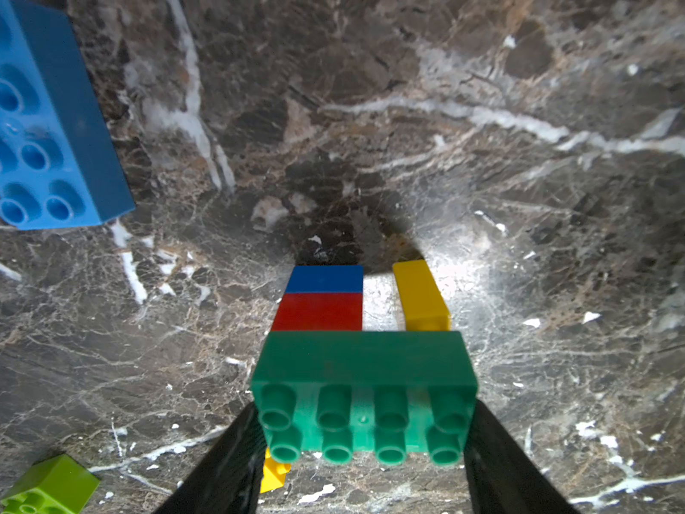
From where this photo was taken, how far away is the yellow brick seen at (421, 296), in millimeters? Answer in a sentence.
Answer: From the lens, the yellow brick seen at (421, 296) is about 111 millimeters away.
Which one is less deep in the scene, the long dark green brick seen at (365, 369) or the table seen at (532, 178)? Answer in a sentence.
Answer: Of the long dark green brick seen at (365, 369) and the table seen at (532, 178), nearest the camera position is the long dark green brick.
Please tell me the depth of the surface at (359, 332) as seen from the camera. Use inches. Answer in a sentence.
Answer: The estimated depth of the surface at (359, 332) from the camera is 3.7 inches.
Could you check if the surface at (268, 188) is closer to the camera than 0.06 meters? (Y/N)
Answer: N.
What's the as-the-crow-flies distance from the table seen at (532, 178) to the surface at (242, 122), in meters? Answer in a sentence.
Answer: A string stretched from the table seen at (532, 178) to the surface at (242, 122) would measure 0.117 meters.
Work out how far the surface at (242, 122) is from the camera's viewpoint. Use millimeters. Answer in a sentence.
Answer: Along the camera's viewing axis, the surface at (242, 122) is 111 millimeters out.
